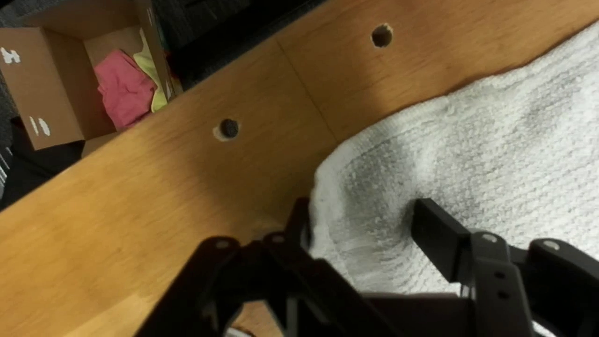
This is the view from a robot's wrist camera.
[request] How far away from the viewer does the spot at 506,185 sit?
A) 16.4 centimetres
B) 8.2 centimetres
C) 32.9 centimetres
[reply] A
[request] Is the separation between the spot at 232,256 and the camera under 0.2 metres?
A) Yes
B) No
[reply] A
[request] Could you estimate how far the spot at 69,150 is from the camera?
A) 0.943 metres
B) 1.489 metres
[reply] A
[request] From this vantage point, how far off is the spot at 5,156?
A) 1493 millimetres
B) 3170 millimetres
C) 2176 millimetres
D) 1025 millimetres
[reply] D
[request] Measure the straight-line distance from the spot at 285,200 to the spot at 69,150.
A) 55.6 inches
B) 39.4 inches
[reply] B
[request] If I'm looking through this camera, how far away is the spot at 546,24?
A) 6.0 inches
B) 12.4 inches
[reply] A
